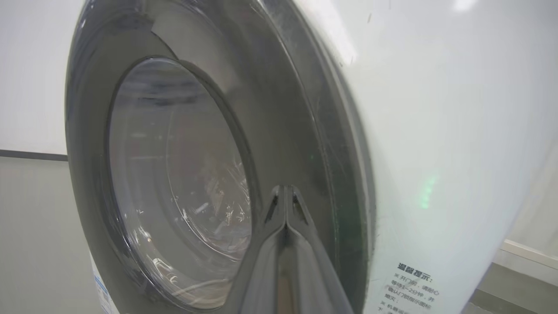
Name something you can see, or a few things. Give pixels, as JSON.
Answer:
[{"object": "glass bowl", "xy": [174, 153]}]

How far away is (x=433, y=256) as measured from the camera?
0.11 meters

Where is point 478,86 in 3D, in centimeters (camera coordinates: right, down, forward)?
(9.0, -3.1, 9.2)

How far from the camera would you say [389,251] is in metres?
0.12

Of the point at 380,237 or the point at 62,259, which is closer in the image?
the point at 380,237

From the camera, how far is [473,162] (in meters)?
0.10

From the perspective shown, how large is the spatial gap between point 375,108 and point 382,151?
2.3 cm

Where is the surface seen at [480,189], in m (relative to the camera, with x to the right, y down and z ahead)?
(0.096, 0.016, 0.098)

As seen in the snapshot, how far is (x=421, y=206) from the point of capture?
111mm

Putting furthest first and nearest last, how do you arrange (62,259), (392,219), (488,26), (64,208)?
(64,208), (62,259), (392,219), (488,26)

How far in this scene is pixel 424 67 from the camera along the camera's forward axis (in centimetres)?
10.1

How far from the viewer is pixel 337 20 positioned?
0.372ft

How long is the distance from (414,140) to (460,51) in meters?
0.04

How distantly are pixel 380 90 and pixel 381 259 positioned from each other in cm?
9.5

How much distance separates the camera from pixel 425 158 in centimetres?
10.7

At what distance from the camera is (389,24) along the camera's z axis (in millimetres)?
103

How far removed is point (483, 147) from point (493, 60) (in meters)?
0.04
